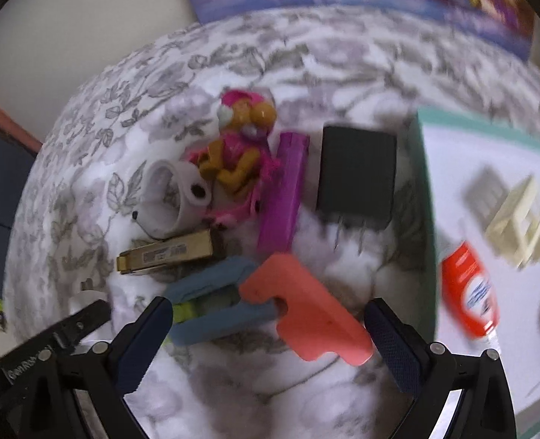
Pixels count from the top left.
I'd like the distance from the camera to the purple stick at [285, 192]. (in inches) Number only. 5
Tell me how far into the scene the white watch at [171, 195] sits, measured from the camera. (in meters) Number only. 0.17
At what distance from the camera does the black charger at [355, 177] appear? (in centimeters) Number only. 11
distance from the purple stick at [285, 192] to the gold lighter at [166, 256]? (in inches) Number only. 3
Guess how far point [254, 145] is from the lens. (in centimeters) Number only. 12
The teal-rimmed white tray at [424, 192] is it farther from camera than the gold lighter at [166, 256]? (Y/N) N
